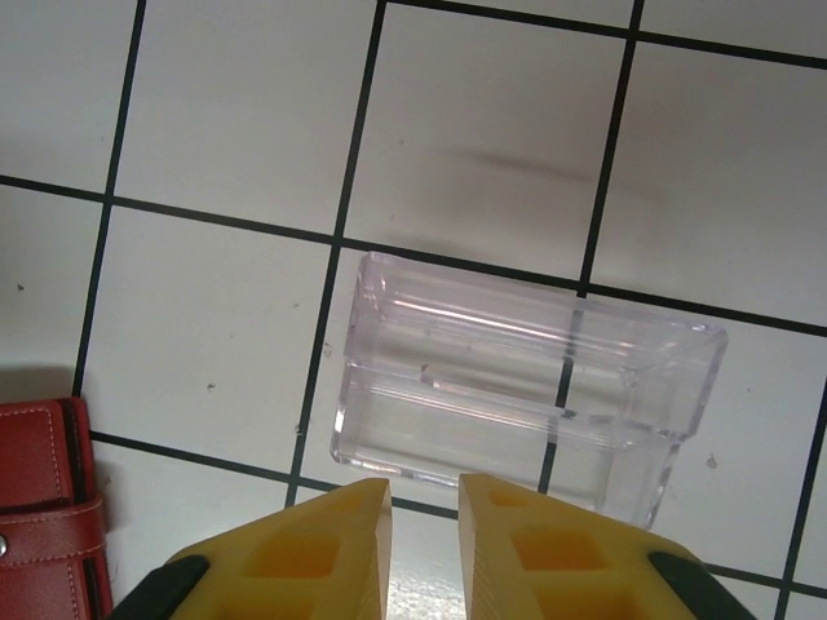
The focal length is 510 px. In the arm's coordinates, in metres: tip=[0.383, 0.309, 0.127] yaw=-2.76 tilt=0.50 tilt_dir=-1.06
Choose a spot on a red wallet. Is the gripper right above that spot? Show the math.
Red wallet: pixel (53, 532)
Where the gripper would land: (442, 410)
Gap right in the picture ≈ -0.151 m
Gap up in the picture ≈ -0.044 m
Picture right, in the arm's axes = (cos(yaw), sin(yaw)) = (cos(-2.76), sin(-2.76)) = (-0.928, -0.372)
Picture up, in the arm's axes = (-sin(yaw), cos(yaw)) = (0.372, -0.928)
Move = gap right · picture right + gap up · picture up = -0.151 · (-0.928, -0.372) + (-0.044) · (0.372, -0.928) = (0.124, 0.097) m
Goal = tip + move = (0.383, 0.309) + (0.124, 0.097) = (0.507, 0.406) m
Length of the move = √(0.124² + 0.097²) = 0.157 m
Lined up (within 0.02 m)? 0.157 ≥ 0.02, so no
